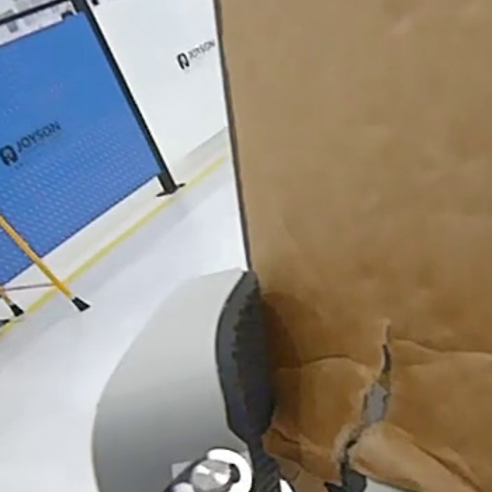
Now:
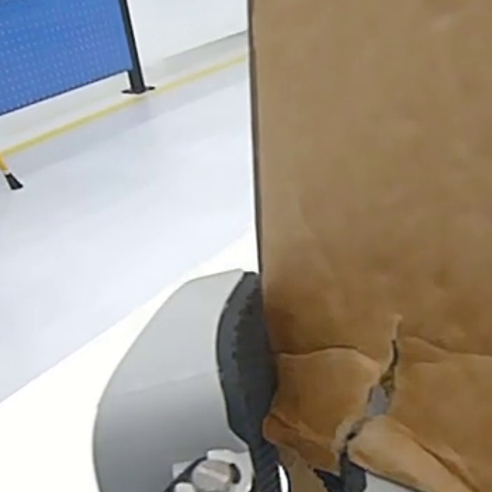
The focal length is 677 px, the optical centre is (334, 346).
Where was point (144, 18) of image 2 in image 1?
[159, 124]
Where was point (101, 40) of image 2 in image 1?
[127, 154]
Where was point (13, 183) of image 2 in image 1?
[80, 305]
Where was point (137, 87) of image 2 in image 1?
[168, 188]
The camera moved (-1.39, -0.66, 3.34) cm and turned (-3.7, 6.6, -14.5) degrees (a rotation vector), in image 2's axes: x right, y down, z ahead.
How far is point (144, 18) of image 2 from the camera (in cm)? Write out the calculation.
Same point in image 1: (159, 124)
Lens distortion: too large to triangulate
Depth ≈ 362.4 cm
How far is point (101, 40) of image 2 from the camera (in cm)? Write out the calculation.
Same point in image 1: (127, 154)
Lens distortion: too large to triangulate
Depth ≈ 337.9 cm
